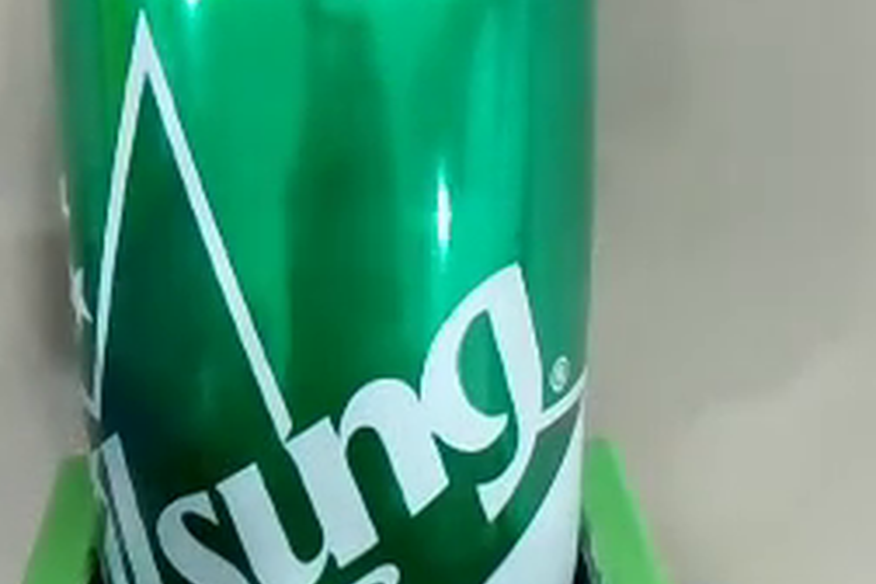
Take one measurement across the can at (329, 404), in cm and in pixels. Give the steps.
Actual size ≈ 4.6 cm
Opposite edges: (88, 404), (582, 404)
Size in pixels = 582 − 88 = 494 px
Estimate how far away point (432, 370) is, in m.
0.105
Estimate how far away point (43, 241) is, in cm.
15.5
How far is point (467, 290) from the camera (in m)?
0.104
